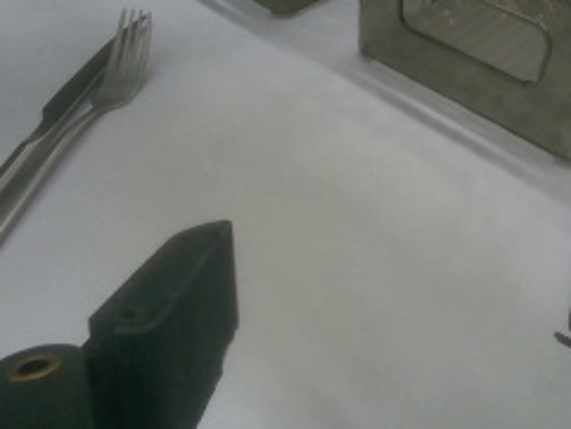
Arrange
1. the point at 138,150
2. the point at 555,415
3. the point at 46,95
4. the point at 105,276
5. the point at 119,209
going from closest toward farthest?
1. the point at 555,415
2. the point at 105,276
3. the point at 119,209
4. the point at 138,150
5. the point at 46,95

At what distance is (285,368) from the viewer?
0.184 meters

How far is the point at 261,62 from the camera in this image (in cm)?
31.1

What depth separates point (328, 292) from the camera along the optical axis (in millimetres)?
203

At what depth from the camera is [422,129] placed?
26.2cm

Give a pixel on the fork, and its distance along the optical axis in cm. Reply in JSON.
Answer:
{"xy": [124, 79], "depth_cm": 30.0}

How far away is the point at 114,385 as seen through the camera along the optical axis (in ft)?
0.223

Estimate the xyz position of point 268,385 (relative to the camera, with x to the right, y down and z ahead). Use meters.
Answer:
(-0.005, 0.059, 0.181)

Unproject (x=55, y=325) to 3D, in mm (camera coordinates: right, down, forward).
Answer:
(-85, 42, 205)

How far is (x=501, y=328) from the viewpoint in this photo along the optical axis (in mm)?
185

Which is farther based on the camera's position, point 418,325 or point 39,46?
point 39,46

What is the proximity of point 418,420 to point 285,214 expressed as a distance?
104 mm

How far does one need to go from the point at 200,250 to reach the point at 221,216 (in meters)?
0.147

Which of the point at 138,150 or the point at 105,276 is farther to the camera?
the point at 138,150

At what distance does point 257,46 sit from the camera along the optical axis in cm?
32.3

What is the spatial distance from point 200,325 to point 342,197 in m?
0.160

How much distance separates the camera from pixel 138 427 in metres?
0.069

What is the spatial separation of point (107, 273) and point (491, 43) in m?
0.197
